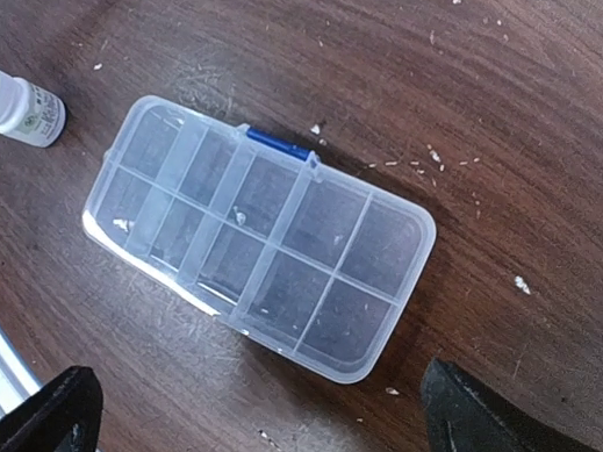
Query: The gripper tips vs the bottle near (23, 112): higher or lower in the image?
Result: In the image, the gripper tips appear lower than the bottle near (23, 112).
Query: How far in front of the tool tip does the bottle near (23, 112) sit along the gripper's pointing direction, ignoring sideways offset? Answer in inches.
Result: 3.9 inches in the pointing direction.
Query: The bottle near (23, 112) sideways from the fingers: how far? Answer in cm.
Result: 11.1 centimetres left.
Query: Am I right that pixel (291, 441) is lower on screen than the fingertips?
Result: Yes.
